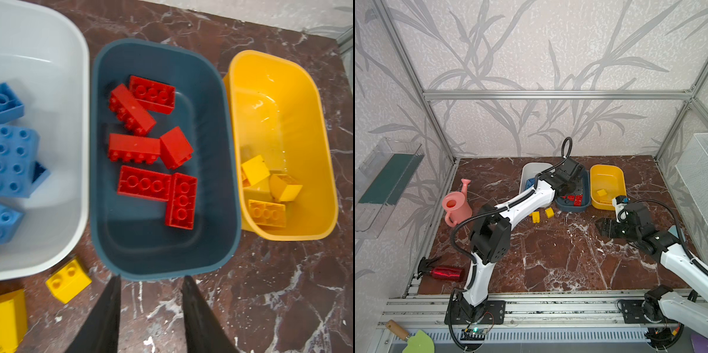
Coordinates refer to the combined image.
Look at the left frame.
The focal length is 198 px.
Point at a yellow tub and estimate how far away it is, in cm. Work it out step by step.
Position in the image: (297, 236)
Edges: (270, 54), (293, 241)
Size in pixels = √((293 - 270)² + (241 - 54)²) = 188 px
Real size ≈ 24.8 cm
Depth = focal length × real size / size in pixels = 198 × 24.8 / 188 = 26.1 cm
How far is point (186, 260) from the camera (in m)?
0.224
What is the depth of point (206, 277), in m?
0.269
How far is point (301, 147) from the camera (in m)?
0.323
